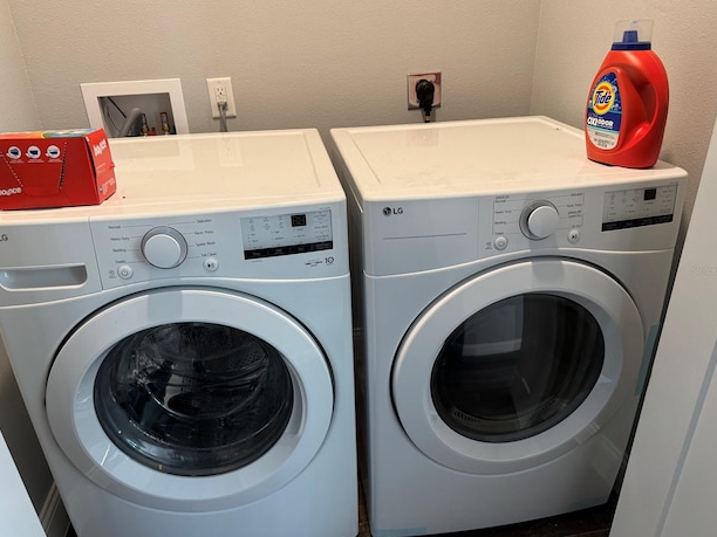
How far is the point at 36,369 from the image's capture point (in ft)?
3.07

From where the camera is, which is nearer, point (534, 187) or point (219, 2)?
point (534, 187)

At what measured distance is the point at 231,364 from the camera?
3.62ft

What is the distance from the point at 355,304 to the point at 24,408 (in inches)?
31.6

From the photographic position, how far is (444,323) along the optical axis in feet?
3.24

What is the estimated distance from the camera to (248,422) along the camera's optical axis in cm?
113

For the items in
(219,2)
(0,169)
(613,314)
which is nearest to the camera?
(0,169)

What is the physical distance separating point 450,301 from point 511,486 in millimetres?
522

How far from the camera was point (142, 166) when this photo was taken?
1129 millimetres

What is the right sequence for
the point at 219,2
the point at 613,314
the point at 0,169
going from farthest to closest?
the point at 219,2
the point at 613,314
the point at 0,169

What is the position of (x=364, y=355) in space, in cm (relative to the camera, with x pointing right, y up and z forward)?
(1, -17, 108)

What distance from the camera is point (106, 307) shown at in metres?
0.90

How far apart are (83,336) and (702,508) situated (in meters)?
0.98

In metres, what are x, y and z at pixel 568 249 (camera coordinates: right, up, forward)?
(0.37, 0.03, 0.98)

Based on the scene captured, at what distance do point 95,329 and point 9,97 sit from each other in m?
0.73

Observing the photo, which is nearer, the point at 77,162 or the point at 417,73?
the point at 77,162

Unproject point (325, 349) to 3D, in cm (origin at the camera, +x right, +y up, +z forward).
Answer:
(-6, -15, 100)

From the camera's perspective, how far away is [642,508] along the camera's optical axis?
0.97 metres

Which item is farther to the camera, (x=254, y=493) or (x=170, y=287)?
(x=254, y=493)

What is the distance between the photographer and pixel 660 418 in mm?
896

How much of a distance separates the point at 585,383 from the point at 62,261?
3.31ft

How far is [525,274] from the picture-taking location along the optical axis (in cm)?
97

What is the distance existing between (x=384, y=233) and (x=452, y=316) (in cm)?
20
